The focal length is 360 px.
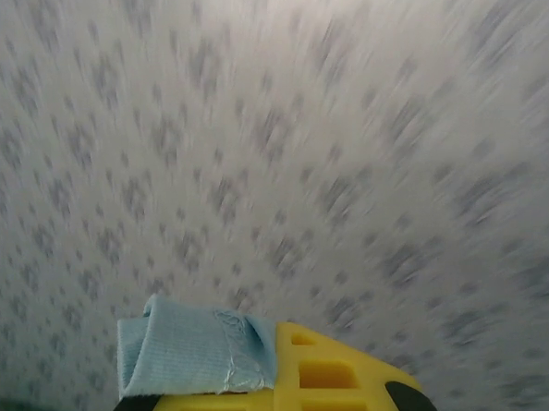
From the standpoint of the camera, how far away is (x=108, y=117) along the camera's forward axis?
1.246ft

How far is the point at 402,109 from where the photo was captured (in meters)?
0.290

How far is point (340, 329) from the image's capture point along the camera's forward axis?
1.275ft

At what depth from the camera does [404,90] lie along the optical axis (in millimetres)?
285

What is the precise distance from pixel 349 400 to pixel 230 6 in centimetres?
31.7

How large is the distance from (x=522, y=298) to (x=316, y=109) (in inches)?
9.64

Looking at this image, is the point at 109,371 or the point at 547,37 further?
the point at 109,371

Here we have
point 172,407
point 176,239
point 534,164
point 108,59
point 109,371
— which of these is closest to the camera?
point 172,407

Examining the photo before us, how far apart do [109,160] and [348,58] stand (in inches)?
10.90

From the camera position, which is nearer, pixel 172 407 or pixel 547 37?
pixel 172 407

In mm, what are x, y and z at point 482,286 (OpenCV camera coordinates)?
(186, 73, 323)

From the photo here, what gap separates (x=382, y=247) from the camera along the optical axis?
1.113 feet

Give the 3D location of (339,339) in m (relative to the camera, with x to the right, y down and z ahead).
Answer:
(0.071, 0.147, 0.394)

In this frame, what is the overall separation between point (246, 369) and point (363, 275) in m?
0.309

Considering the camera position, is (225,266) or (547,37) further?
(225,266)

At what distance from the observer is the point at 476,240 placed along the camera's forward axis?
1.019 feet

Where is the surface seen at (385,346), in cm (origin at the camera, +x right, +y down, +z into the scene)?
(11.7, 14.9, 37.9)

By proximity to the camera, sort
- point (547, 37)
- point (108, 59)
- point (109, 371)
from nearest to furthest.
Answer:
1. point (547, 37)
2. point (108, 59)
3. point (109, 371)

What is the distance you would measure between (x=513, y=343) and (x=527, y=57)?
0.817ft

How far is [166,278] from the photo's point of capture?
17.34 inches

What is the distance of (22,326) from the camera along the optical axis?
58.7 centimetres

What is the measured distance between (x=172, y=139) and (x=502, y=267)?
0.328 meters

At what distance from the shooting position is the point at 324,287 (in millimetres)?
375
